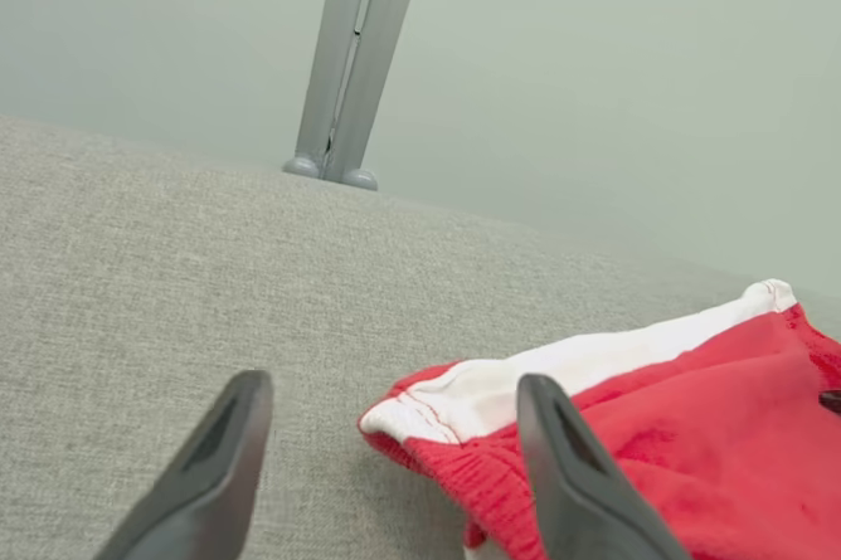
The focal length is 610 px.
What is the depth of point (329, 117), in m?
0.640
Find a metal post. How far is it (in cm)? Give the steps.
Position in the image: (358, 54)
Opposite edges: (317, 41), (392, 57)
Size in pixels = sqrt((392 - 317)**2 + (57 - 41)**2) = 77 px
Physical size ~ 7.5 cm
Depth = focal length * physical size / size in pixels = 610 * 7.5 / 77 = 59.4 cm
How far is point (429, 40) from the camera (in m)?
0.603
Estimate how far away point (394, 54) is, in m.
0.608
